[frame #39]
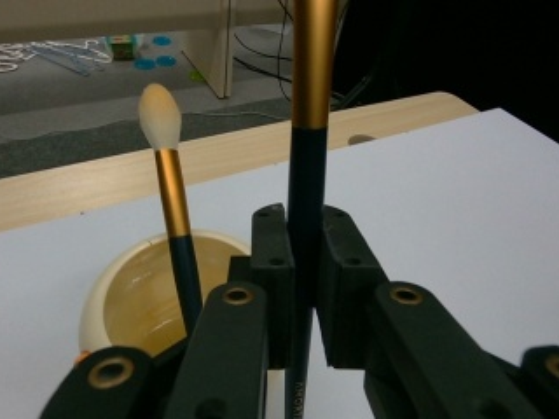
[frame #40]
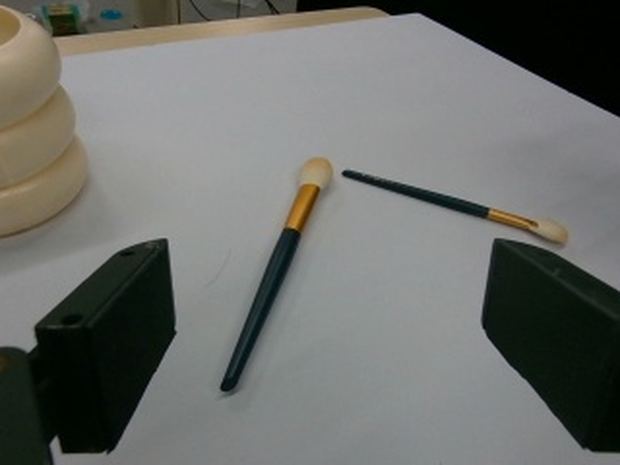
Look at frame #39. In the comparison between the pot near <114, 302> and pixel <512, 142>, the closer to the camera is the pot near <114, 302>.
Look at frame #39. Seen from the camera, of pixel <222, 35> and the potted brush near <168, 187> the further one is pixel <222, 35>.
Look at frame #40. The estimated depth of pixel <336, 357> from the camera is 21.8 centimeters.
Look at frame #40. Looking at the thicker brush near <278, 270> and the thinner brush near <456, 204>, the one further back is the thinner brush.
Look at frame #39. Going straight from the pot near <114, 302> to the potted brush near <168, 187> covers 6.4 centimeters.
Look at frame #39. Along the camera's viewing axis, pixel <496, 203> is 43.4 centimeters out.
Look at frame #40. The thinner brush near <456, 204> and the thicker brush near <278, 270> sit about 15.3 centimeters from each other.
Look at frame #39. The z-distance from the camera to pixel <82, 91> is 169.8 centimeters.
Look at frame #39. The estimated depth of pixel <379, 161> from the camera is 45.7 centimeters.
